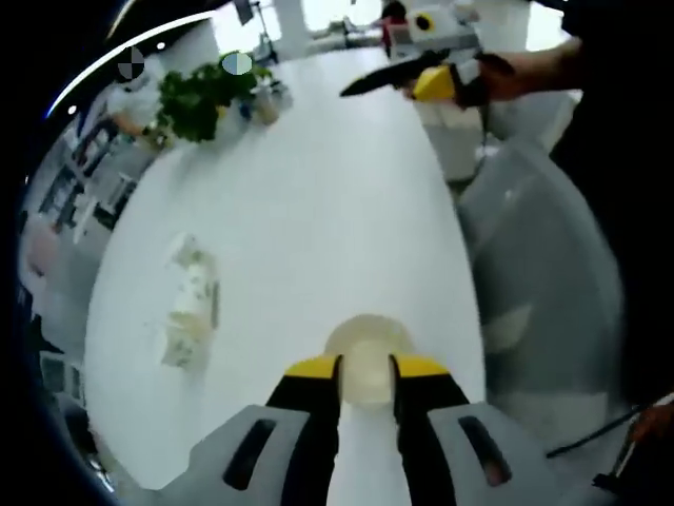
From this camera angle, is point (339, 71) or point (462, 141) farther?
point (462, 141)

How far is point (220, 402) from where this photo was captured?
22.2 cm

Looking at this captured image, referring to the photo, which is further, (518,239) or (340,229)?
(340,229)

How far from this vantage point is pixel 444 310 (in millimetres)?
261

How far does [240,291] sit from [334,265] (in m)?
0.150

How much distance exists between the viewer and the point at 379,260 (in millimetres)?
302

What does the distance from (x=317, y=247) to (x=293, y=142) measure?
1.033 ft

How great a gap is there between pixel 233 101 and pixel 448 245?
693 millimetres

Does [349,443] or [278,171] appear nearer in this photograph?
[349,443]

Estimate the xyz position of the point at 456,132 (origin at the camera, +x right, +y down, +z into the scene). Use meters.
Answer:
(0.522, -0.693, 1.003)

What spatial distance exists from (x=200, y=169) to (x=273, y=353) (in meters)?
0.580

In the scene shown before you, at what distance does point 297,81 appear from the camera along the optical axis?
75.8 centimetres

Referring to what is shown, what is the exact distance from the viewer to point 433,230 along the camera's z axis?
0.316 meters

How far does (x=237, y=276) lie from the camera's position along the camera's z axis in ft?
1.027

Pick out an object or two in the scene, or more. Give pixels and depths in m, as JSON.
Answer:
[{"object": "white table", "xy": [316, 211], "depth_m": 0.354}]

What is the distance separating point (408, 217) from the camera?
0.330 metres

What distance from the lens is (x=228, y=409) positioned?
218 millimetres

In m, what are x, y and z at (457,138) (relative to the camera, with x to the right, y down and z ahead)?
(0.506, -0.632, 0.976)
